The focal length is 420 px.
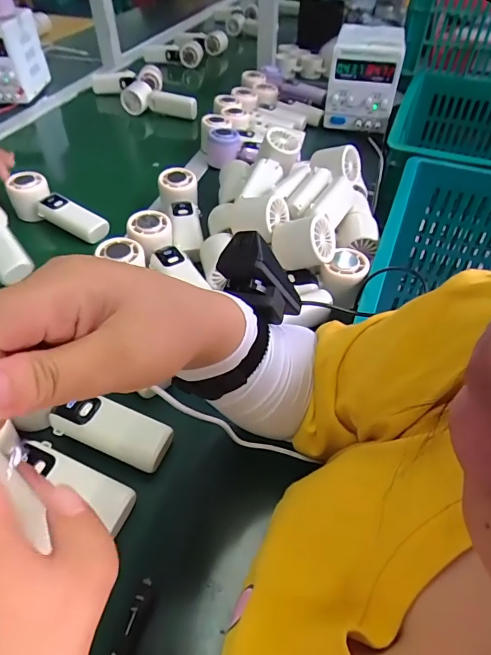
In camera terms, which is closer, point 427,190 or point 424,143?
point 427,190

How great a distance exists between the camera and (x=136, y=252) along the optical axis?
501 mm

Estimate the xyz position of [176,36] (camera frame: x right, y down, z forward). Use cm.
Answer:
(-20.0, -83.9, 122.2)

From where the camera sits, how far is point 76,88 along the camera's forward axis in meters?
1.04

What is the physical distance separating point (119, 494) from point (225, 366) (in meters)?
0.18

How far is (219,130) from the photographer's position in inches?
28.77

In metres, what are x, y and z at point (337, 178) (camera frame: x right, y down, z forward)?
(0.119, -0.193, 0.548)

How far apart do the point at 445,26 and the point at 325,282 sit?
76.0cm

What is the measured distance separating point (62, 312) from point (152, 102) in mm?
925

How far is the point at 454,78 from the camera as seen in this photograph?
3.092 ft

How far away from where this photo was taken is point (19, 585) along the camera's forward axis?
0.10 meters

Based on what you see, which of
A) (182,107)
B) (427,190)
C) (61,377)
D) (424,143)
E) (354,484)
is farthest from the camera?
(424,143)

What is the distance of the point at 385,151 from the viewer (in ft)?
2.64

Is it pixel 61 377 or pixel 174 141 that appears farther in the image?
pixel 174 141

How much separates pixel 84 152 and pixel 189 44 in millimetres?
426

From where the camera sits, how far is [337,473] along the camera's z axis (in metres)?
0.26

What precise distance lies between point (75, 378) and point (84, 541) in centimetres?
5.5

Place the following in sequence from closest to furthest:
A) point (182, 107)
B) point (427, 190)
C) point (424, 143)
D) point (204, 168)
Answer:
point (427, 190) → point (204, 168) → point (182, 107) → point (424, 143)

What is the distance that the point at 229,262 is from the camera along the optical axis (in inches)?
10.43

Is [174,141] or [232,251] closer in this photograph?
[232,251]

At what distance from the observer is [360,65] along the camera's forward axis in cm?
76.5

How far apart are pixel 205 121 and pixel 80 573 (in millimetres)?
784

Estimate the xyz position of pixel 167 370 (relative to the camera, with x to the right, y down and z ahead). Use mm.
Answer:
(-33, 18, 178)
